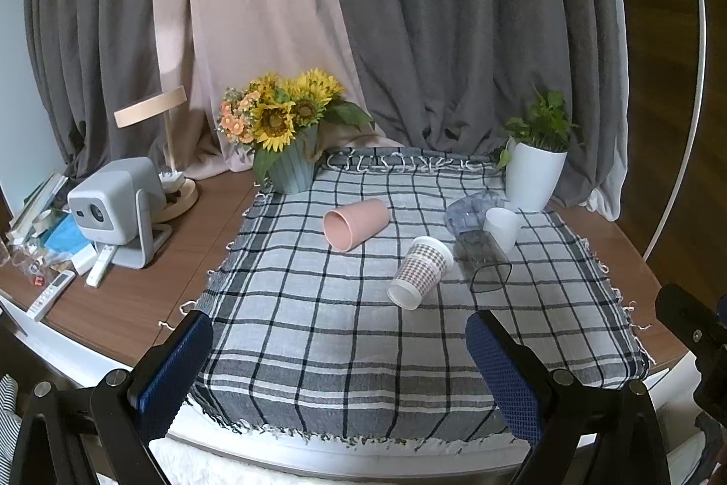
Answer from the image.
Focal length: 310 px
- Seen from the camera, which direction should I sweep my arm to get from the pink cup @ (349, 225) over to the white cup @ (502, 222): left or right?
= right
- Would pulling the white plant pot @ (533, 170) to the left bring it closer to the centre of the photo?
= yes
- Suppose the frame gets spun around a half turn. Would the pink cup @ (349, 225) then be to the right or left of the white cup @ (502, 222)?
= right
